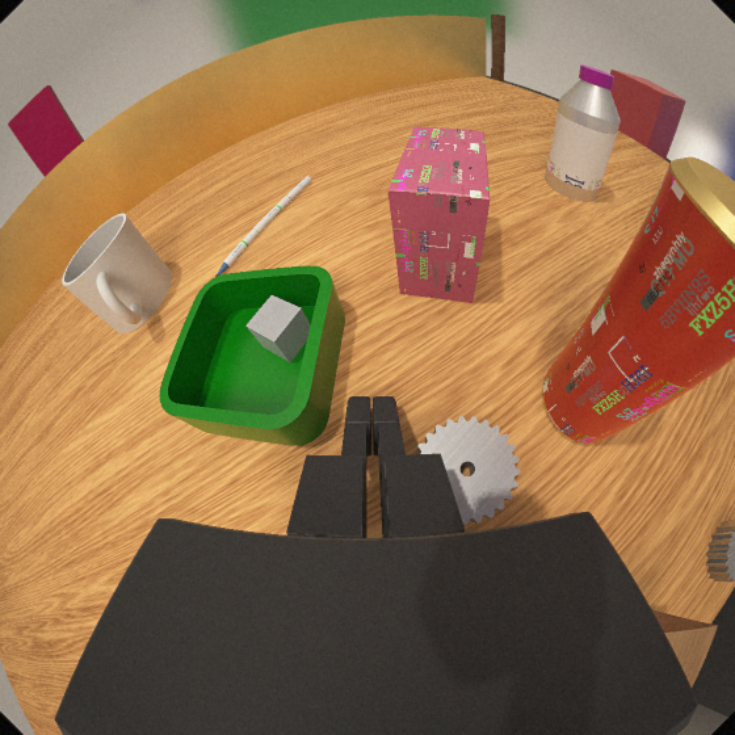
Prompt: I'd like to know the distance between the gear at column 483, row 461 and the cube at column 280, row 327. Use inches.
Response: 4.8 inches

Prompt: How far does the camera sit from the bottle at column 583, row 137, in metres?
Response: 0.165 metres

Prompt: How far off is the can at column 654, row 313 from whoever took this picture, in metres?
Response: 0.061 metres

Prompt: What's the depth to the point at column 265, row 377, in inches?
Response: 7.1 inches

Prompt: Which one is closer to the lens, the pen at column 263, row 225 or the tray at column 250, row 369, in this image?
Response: The tray

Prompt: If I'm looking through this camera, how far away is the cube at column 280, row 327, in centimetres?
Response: 16.3 centimetres

